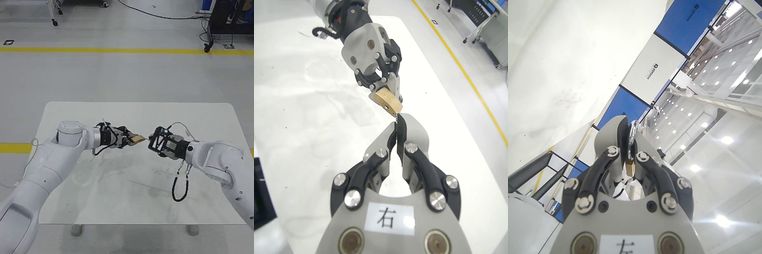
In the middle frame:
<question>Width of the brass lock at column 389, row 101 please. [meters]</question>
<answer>0.03 meters.</answer>
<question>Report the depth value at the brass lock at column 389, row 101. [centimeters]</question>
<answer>18 centimeters.</answer>
